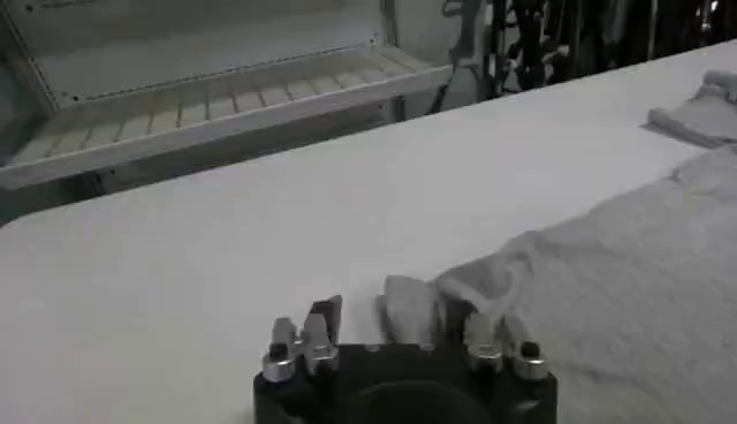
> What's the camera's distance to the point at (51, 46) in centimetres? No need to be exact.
88
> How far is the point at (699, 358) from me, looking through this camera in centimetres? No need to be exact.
19
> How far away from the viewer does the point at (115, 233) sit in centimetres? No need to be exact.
34
